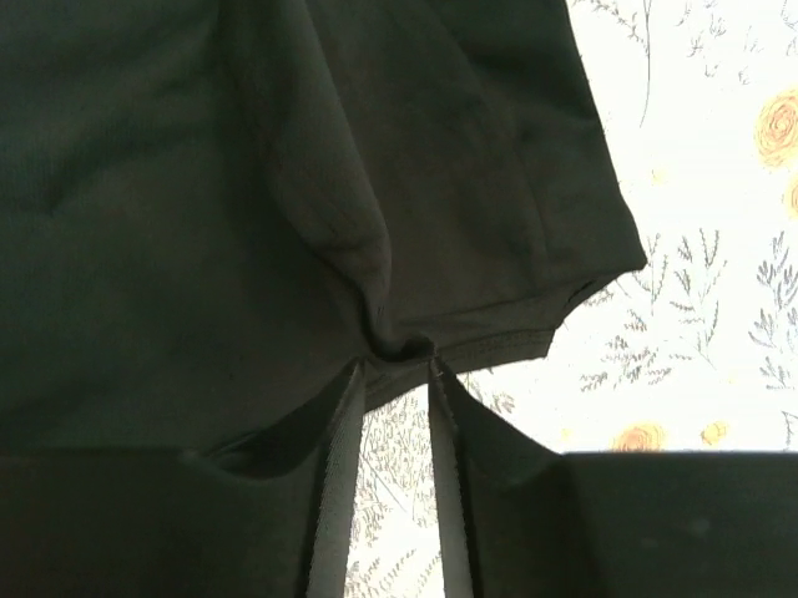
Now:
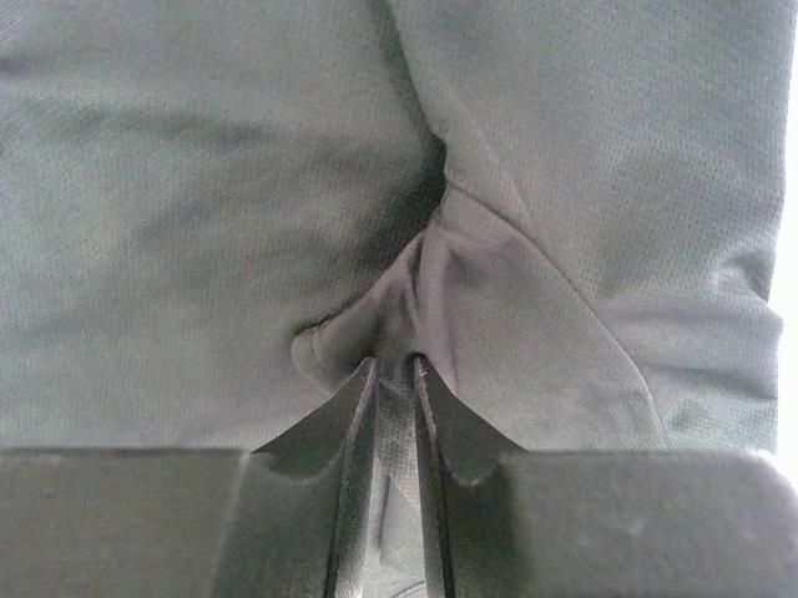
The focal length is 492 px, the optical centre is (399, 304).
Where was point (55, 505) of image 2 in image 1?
on the gripper
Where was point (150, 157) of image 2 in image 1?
out of view
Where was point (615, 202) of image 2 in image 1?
out of view
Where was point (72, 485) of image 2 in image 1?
on the gripper
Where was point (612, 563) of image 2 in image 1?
on the gripper
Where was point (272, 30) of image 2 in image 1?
out of view
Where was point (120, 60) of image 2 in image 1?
out of view
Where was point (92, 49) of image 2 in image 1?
out of view
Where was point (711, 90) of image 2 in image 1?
out of view
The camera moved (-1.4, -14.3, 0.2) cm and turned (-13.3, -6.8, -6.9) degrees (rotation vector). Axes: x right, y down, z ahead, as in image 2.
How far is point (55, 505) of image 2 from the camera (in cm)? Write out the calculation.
Match in image 1: it moves with the camera, so can't triangulate
Depth ≈ 3.2 cm
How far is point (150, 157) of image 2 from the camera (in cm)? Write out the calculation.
Match in image 1: out of view, so can't triangulate
Depth ≈ 11.3 cm
